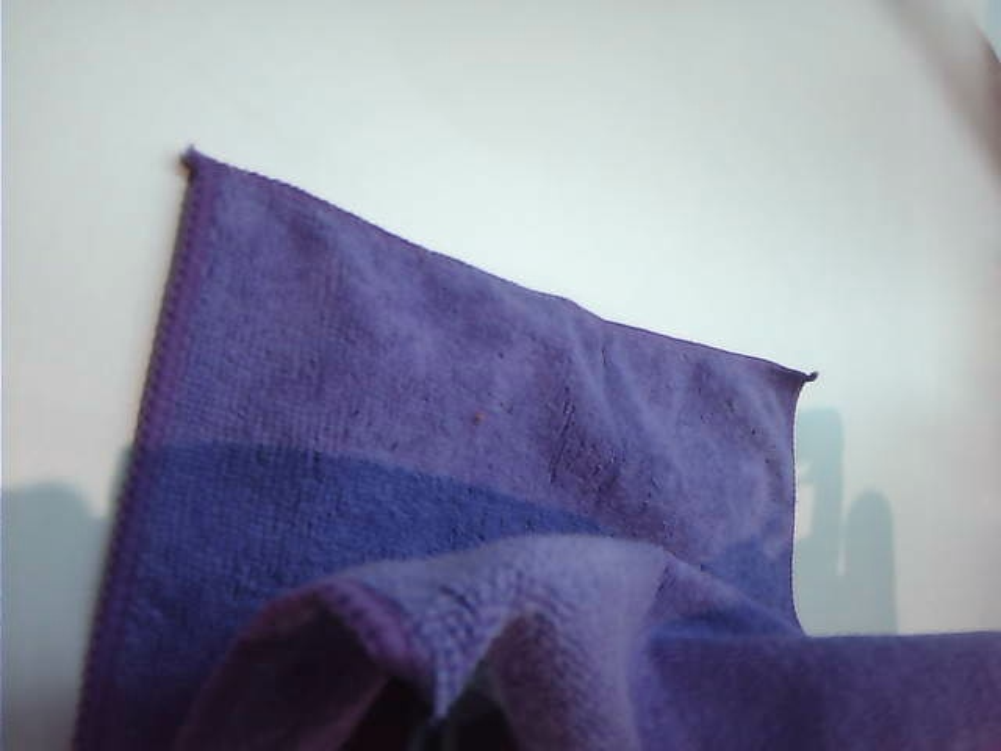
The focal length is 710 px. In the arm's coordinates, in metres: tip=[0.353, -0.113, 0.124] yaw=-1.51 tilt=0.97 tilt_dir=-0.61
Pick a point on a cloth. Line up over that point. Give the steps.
Cloth: pixel (435, 504)
Spot straight below the gripper: (222, 603)
Gap right in the image ~ 0.057 m
Gap up in the image ~ 0.022 m
Image right, in the arm's axes = (cos(yaw), sin(yaw)) = (cos(-1.51), sin(-1.51)) = (0.061, -0.998)
Image up, in the arm's axes = (-sin(yaw), cos(yaw)) = (0.998, 0.061)
Move = gap right * image right + gap up * image up = 0.057 * (0.061, -0.998) + 0.022 * (0.998, 0.061) = (0.025, -0.056) m
Target = tip + move = (0.353, -0.113) + (0.025, -0.056) = (0.378, -0.169) m
Distance to move = sqrt(0.025**2 + (-0.056)**2) = 0.061 m
Already lined up (within 0.02 m)? 0.061 >= 0.02, so no
